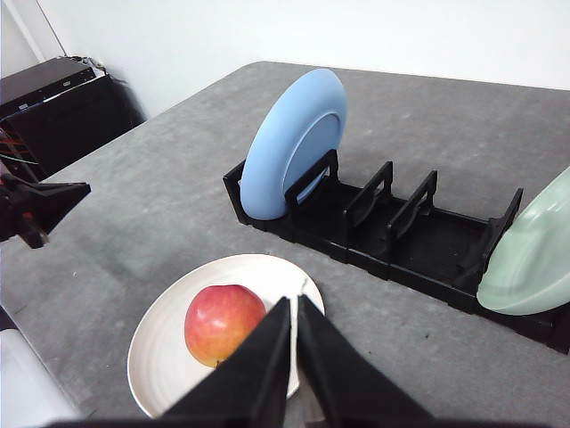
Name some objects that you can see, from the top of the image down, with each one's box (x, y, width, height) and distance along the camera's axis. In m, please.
1. black box: [0, 57, 95, 62]; 1.529 m
2. blue plate: [240, 69, 107, 151]; 0.426 m
3. black box: [0, 75, 134, 107]; 1.545 m
4. black dish rack: [224, 150, 346, 203]; 0.460 m
5. green plate: [477, 168, 93, 147]; 0.374 m
6. white plate: [127, 254, 197, 163]; 0.400 m
7. red apple: [184, 284, 81, 83]; 0.359 m

